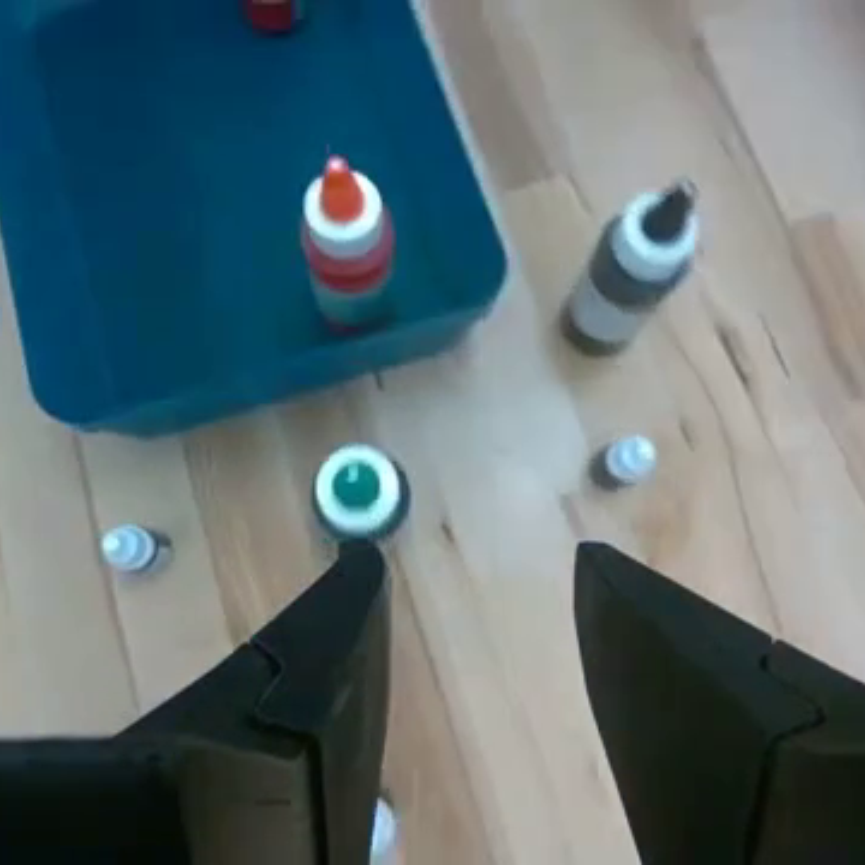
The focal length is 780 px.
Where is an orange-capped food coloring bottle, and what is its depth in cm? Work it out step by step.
Position in the image: (349, 231)
Edge pixels: (303, 243), (392, 243)
Apparent size = 392 - 303 = 89 px
Actual size ≈ 3.2 cm
Depth = focal length · actual size / apparent size = 780 · 3.2 / 89 = 28.0 cm
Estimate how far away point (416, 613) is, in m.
0.337
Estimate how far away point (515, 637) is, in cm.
33.5
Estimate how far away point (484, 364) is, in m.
0.360
